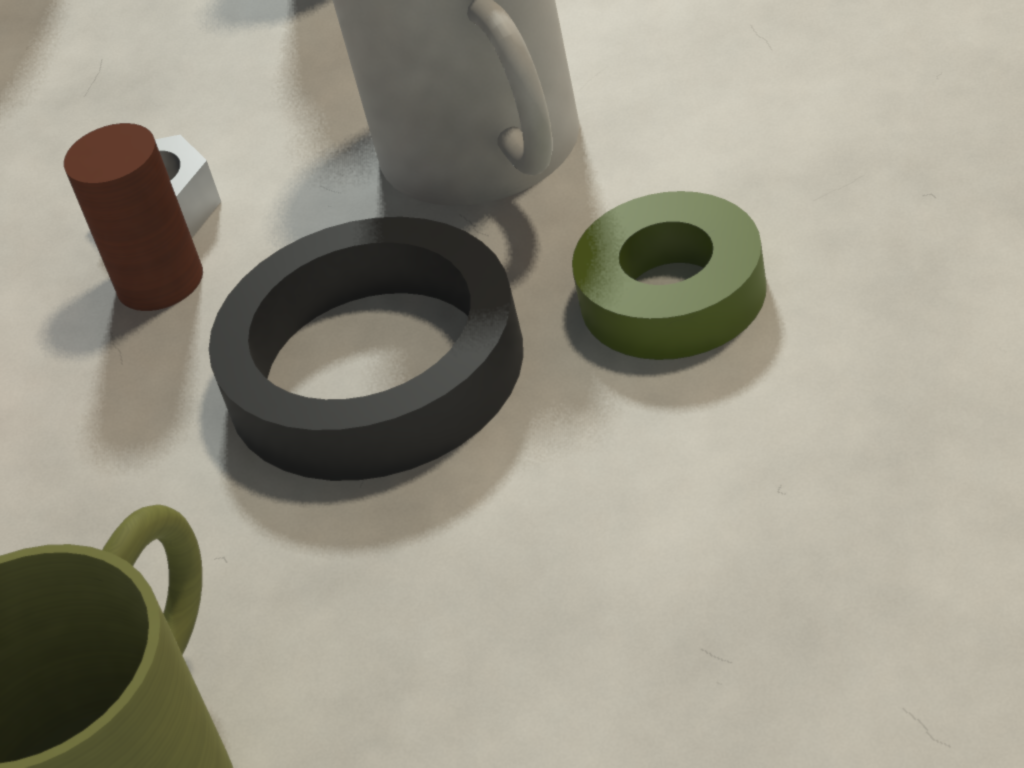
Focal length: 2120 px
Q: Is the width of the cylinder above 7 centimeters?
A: no
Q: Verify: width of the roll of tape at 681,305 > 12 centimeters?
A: no
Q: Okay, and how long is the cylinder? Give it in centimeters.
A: 6.8
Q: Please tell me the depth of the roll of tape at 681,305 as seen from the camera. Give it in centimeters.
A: 69.1
